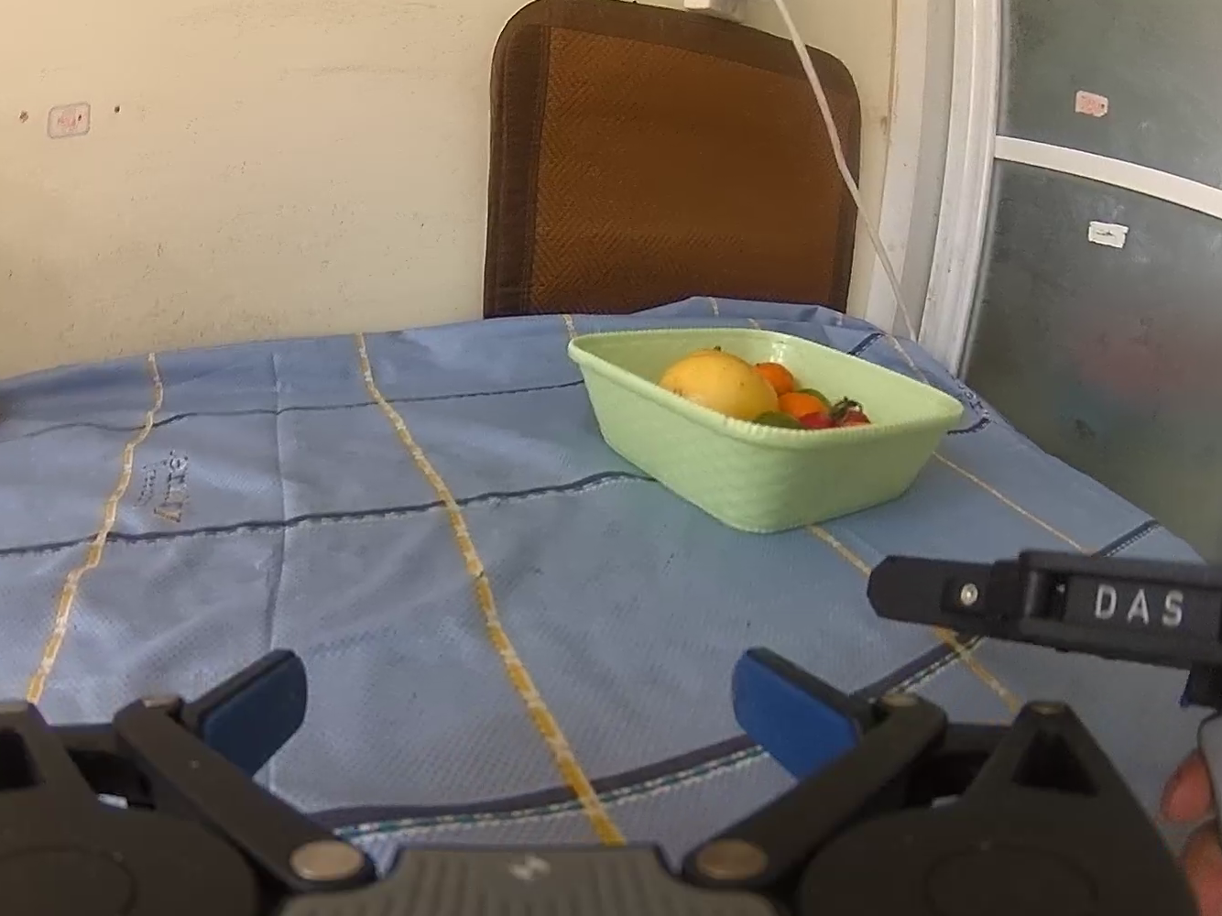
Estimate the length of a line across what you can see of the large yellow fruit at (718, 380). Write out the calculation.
True size ≈ 5.3 cm
Endpoints: (675, 361), (775, 406)
Size in pixels = √((775 - 675)² + (406 - 361)²) = 110 px
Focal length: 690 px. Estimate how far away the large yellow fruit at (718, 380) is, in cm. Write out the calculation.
Distance from the camera = focal length · true size / size in pixels = 690 · 5.3 / 110 = 33.2 cm
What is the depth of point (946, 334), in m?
0.583
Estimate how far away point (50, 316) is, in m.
0.417
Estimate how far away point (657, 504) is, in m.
0.308
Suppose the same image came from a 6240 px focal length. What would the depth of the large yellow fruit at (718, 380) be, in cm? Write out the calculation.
Distance from the camera = focal length · true size / size in pixels = 6240 · 5.3 / 110 = 300.7 cm
